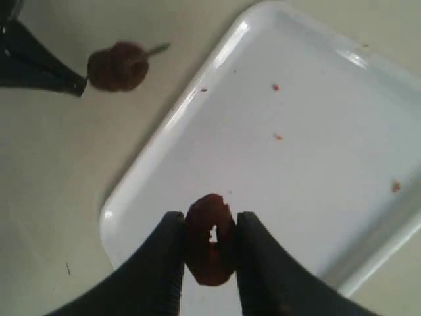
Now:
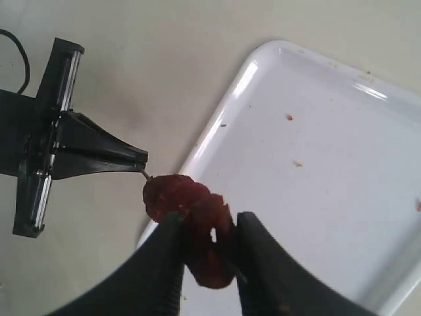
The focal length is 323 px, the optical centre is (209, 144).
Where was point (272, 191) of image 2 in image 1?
[249, 164]
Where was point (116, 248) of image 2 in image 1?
[77, 210]
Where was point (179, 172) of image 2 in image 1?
[153, 136]
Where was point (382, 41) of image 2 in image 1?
[383, 14]
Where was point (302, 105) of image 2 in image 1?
[290, 75]
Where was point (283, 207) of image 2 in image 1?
[259, 180]
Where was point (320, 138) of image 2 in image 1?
[306, 112]
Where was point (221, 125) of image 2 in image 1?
[201, 89]
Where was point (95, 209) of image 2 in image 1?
[57, 168]
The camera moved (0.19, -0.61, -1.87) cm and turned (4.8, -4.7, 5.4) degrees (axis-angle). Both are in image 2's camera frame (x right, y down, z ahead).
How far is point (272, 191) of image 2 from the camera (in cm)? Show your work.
In image 1: (249, 164)
Lens distortion: small
With the camera's turn undone = (249, 164) rotated by (-4.8, 4.7, -5.4) degrees = (280, 187)
Parallax in x = 280 - 272 = 8 px, too small to triangulate
Depth by eye ≈ 25.2 cm
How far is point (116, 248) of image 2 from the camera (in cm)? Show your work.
In image 1: (77, 210)
Lens distortion: small
With the camera's turn undone = (77, 210) rotated by (-4.8, 4.7, -5.4) degrees = (112, 247)
Parallax in x = 112 - 116 = -4 px, too small to triangulate
Depth by eye ≈ 36.4 cm
